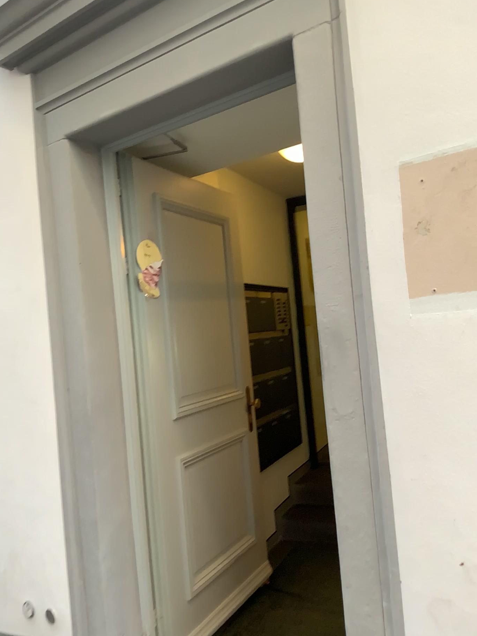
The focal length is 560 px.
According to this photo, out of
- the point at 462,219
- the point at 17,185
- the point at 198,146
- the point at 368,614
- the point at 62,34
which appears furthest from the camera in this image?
the point at 198,146

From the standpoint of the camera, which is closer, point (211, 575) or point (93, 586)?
point (93, 586)

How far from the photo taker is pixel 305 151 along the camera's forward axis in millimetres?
1647

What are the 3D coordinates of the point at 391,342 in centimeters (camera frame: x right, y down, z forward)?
(40, 7, 146)

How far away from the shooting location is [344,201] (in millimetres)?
1562

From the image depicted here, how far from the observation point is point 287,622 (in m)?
2.80

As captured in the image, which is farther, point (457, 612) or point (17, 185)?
point (17, 185)

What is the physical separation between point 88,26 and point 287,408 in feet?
9.78

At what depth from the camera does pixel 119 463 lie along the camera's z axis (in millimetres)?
2321

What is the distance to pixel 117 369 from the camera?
92.8 inches

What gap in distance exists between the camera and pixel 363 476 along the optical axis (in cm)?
154

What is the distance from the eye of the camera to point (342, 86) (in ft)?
5.07

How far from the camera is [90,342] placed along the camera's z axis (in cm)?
226

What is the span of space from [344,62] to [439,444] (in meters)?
1.05

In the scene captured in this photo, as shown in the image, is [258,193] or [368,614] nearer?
[368,614]

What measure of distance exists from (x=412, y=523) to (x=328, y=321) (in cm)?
57

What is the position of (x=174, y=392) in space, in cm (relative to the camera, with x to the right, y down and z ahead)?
(-30, 35, 264)

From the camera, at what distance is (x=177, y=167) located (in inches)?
111

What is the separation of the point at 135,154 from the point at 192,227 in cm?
53

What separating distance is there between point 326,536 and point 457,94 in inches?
126

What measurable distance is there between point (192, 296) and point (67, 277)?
2.50 feet

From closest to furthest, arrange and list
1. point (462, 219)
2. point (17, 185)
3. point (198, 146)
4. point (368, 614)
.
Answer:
point (462, 219) → point (368, 614) → point (17, 185) → point (198, 146)

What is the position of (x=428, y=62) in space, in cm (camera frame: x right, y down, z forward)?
(47, -62, 137)
